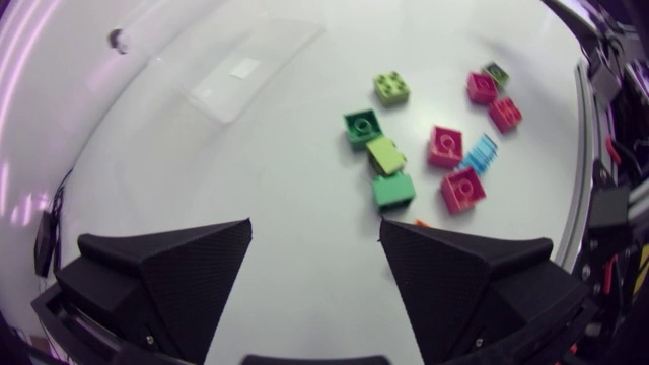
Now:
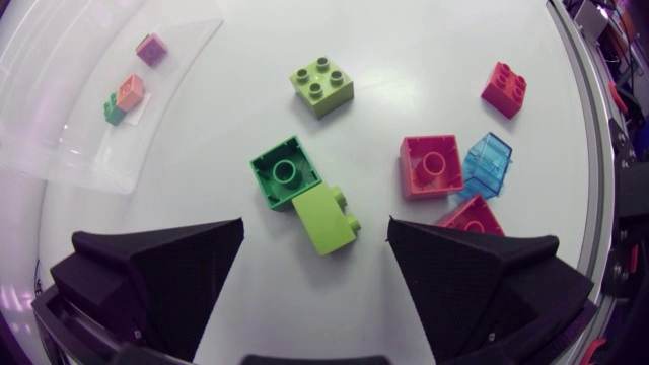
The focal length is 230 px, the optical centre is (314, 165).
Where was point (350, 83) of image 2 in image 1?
[409, 92]
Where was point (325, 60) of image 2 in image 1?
[396, 74]
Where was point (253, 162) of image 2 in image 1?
[344, 115]
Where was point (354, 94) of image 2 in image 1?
[409, 99]
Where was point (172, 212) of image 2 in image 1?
[268, 140]
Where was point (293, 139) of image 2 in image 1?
[371, 110]
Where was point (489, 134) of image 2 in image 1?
[484, 134]
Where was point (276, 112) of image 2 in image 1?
[359, 96]
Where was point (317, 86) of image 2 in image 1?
[390, 87]
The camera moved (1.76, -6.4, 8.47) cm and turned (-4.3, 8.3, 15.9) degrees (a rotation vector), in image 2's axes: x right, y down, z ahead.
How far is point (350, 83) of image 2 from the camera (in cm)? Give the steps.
In image 1: (409, 92)
Lens distortion: too large to triangulate
Depth by eye ~ 13.9 cm
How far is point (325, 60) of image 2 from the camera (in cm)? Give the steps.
In image 1: (396, 74)
Lens distortion: too large to triangulate
Depth by eye ~ 14.3 cm
